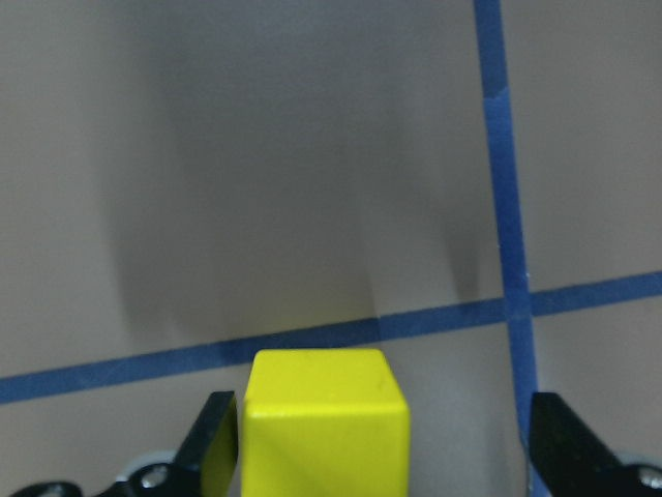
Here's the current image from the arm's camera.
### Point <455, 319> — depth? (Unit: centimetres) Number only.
18.5

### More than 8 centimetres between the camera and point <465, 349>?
yes

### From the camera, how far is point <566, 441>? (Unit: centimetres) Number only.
12.1

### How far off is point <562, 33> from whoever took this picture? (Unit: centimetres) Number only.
17.7

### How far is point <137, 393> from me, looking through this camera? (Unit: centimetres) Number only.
17.8

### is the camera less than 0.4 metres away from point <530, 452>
yes

